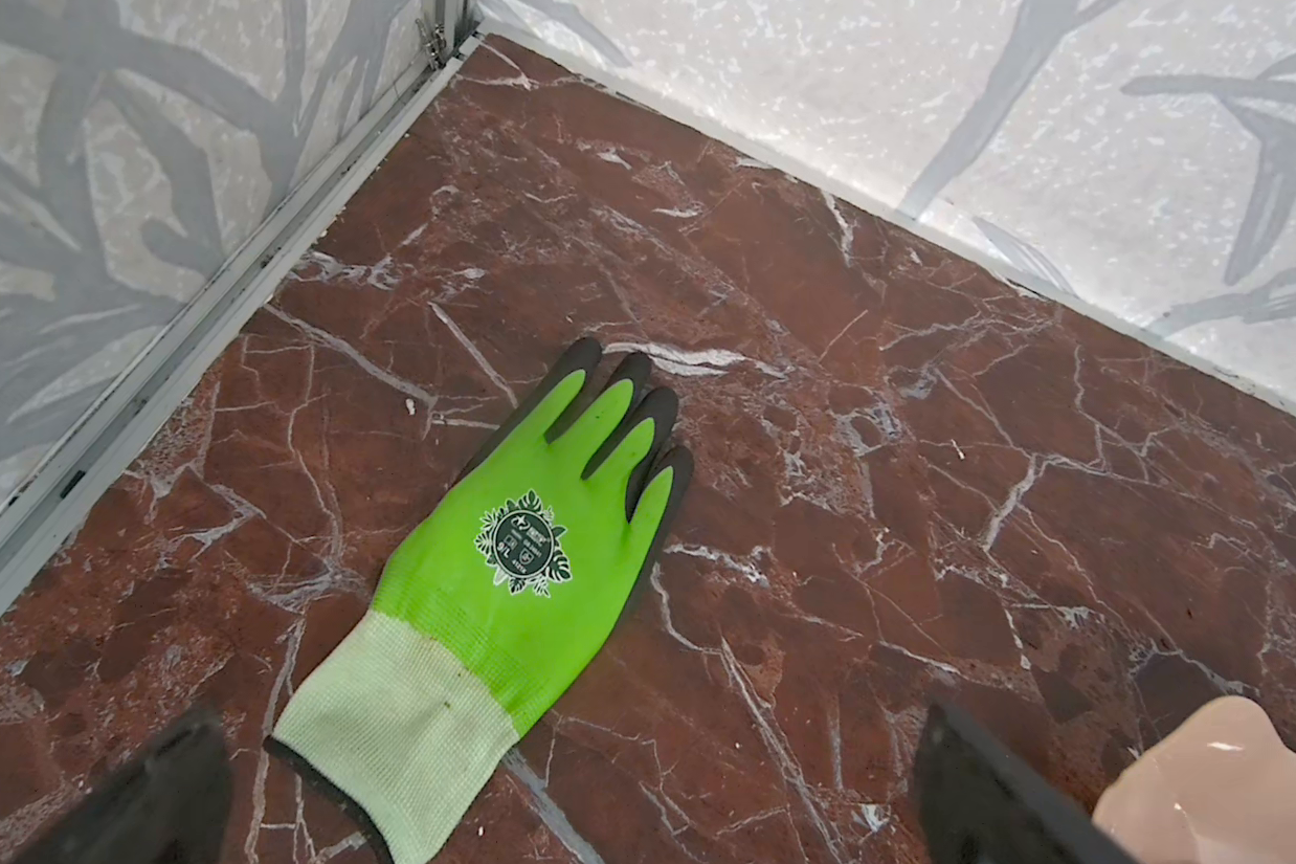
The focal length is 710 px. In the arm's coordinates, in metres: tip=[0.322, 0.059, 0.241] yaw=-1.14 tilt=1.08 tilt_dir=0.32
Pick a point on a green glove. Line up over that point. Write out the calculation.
Green glove: at (508, 581)
Where the gripper would land: (446, 827)
Error right in the image ≈ 0.019 m
Error up in the image ≈ 0.088 m
Image right, in the arm's axes = (cos(yaw), sin(yaw)) = (cos(-1.14), sin(-1.14)) = (0.418, -0.909)
Image up, in the arm's axes = (-sin(yaw), cos(yaw)) = (0.909, 0.418)
Move = error right * image right + error up * image up = 0.019 * (0.418, -0.909) + 0.088 * (0.909, 0.418) = (0.088, 0.020) m
Target = tip + move = (0.322, 0.059) + (0.088, 0.020) = (0.410, 0.079) m
Distance to move = sqrt(0.088^2 + 0.020^2) = 0.090 m
Lined up already (within 0.02 m)? 0.090 >= 0.02, so no
